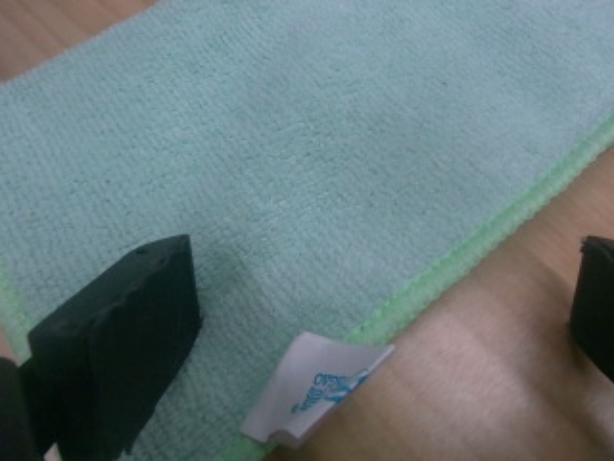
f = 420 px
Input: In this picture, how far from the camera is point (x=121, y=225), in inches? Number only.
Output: 4.0
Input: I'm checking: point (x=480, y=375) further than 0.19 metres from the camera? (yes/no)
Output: No
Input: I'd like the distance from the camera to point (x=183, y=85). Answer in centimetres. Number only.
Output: 13.0
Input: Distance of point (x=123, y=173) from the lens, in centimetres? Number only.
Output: 10.6
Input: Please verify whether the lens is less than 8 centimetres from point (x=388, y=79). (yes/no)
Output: No
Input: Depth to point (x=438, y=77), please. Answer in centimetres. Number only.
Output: 11.5
